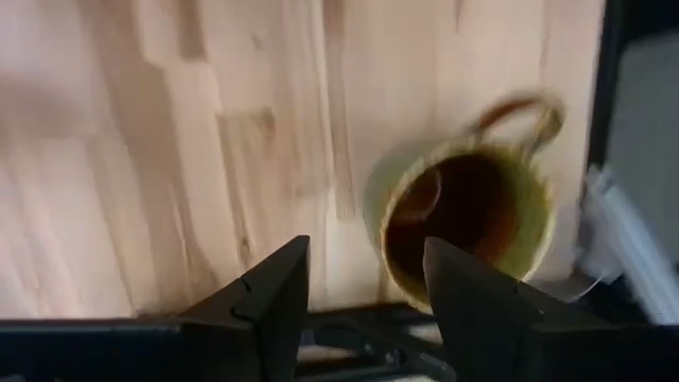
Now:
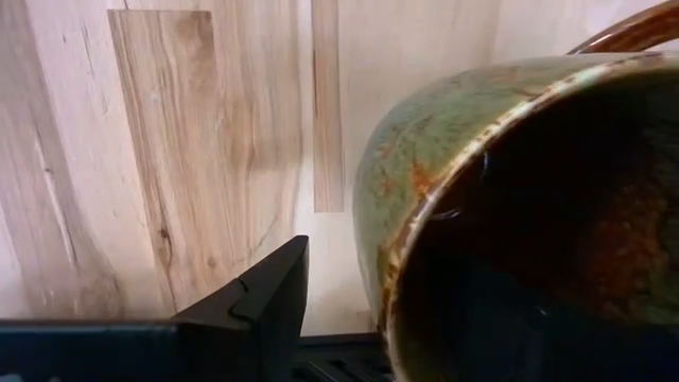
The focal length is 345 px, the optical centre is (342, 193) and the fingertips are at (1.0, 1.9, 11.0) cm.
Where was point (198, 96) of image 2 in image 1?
[267, 159]
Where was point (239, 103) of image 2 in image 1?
[290, 159]
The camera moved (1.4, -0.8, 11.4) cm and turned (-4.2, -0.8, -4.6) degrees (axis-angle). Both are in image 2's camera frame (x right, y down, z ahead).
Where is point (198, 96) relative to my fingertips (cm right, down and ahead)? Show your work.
Match in image 1: (267, 159)
Lens distortion: small
With the camera's turn undone = (267, 159) rotated by (4.2, 0.8, 4.6) degrees = (275, 128)
Disparity in x = 275 - 198 = 77 px
Pixels from centre = 275 - 342 = -67 px
Depth = (focal length · move right - pixels from centre · move ahead) / disparity = (345 · 1.4 - (-67) · 11.4) / 77 = (483 - (-763.8)) / 77 = 1246.8 / 77 = 16.2 cm
Right of the camera = (x - centre x) · depth / focal length = (198 - 342) · 16.2 / 345 = -6.8 cm
Down from the camera = (y - centre y) · depth / focal length = (96 - 193) · 16.2 / 345 = -4.6 cm
From the fingertips = (right, down, depth) - fingertips = (-6.8, -4.6, 16.2) - (1.0, 1.9, 11.0) = (-7.8, -6.5, 5.2) cm
If I closed now, would that point be between the fingertips? no
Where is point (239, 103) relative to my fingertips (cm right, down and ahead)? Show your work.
Match in image 1: (290, 159)
Lens distortion: small
With the camera's turn undone = (290, 159) rotated by (4.2, 0.8, 4.6) degrees = (298, 129)
Disparity in x = 298 - 239 = 59 px
Pixels from centre = 298 - 342 = -44 px
Depth = (focal length · move right - pixels from centre · move ahead) / disparity = (345 · 1.4 - (-44) · 11.4) / 59 = (483 - (-501.6)) / 59 = 984.6 / 59 = 16.7 cm
Right of the camera = (x - centre x) · depth / focal length = (239 - 342) · 16.7 / 345 = -5.0 cm
Down from the camera = (y - centre y) · depth / focal length = (103 - 193) · 16.7 / 345 = -4.4 cm
From the fingertips = (right, down, depth) - fingertips = (-5.0, -4.4, 16.7) - (1.0, 1.9, 11.0) = (-6.0, -6.3, 5.7) cm
If I closed now, would that point be between the fingertips? no
